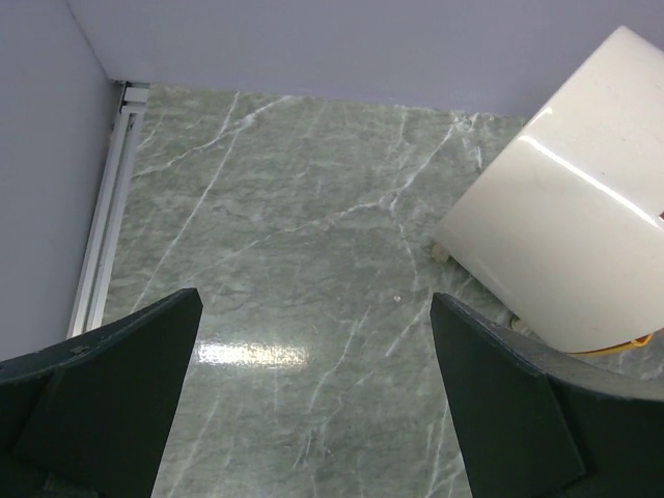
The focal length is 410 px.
Point 442,359 is at a depth of 136 mm.
Going straight from point 372,19 to point 576,165 covers 288 mm.
The camera is separated from point 223,330 by 443 mm.
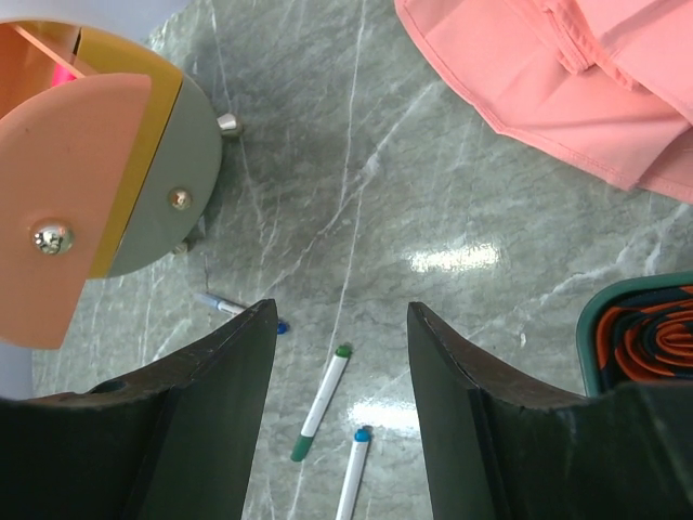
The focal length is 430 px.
Point 572,68 is at a depth of 272 mm.
Going straight from point 658,334 to point 540,41 covers 202 mm.
The camera is separated from point 487,440 by 62 mm.
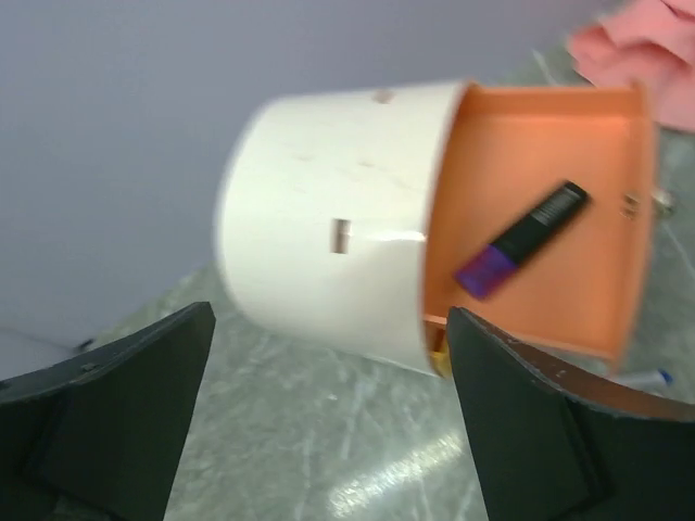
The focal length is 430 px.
Point 617,144 is at a depth of 299 mm.
Going straight from point 401,383 to point 349,135 covers 285 mm.
The camera is separated from point 436,491 by 411 mm.
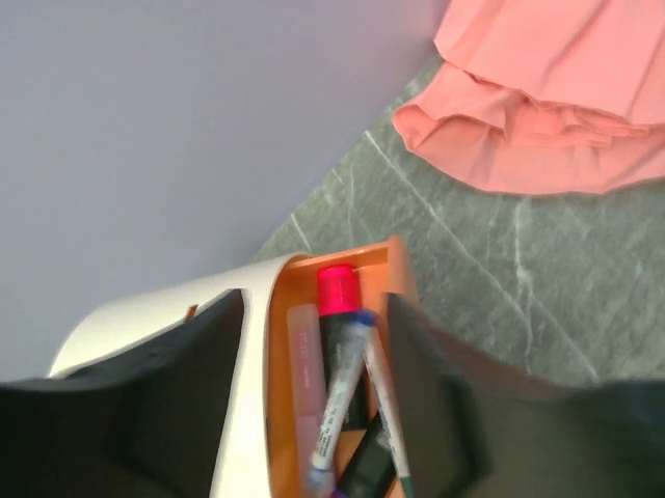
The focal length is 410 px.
Point 462,144 is at a depth of 480 mm.
Going straight from point 155,77 to point 601,449 covers 370 mm.
The camera is separated from point 378,414 by 248 mm.
